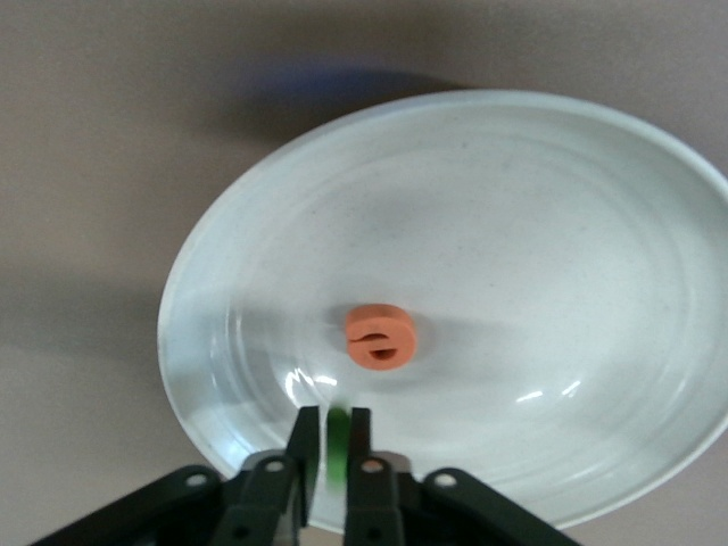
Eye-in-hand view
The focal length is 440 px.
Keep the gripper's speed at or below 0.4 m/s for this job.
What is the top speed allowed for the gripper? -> The gripper may move at up to 0.4 m/s.
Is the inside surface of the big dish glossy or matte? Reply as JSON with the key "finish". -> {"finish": "glossy"}
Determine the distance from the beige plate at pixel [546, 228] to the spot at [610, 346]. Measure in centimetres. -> 5.8 cm
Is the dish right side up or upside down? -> The dish is right side up, with its inside facing the camera.
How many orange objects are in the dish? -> Just one
